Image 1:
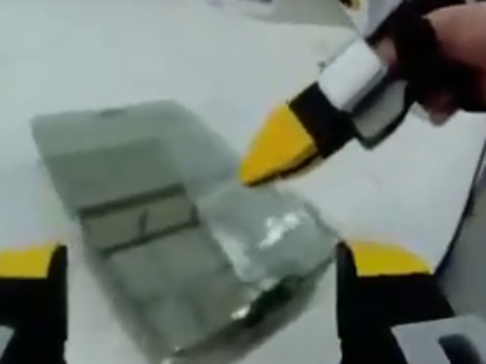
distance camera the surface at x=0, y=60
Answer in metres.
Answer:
0.419 meters
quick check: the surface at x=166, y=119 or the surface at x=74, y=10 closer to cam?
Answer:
the surface at x=166, y=119
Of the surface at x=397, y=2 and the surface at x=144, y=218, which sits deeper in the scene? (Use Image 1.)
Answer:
the surface at x=144, y=218
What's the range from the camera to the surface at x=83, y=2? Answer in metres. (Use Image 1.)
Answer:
0.772 meters
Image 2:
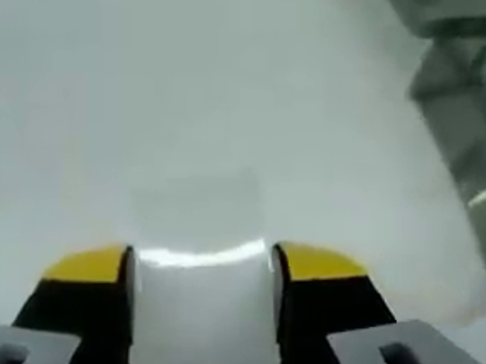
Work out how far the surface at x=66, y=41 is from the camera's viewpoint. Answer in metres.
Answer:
0.178 meters
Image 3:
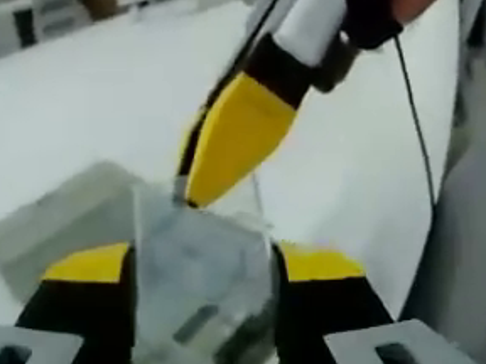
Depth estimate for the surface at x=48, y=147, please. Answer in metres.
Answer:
0.471 meters
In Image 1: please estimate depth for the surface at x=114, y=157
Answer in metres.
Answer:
0.298 meters
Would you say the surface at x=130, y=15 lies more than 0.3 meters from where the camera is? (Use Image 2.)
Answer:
nope
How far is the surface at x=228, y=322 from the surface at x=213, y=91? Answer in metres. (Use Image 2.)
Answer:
0.105 meters
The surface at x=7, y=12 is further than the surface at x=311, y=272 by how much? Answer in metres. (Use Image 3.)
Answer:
2.061 meters
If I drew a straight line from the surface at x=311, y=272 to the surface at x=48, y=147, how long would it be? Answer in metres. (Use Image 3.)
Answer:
0.486 meters
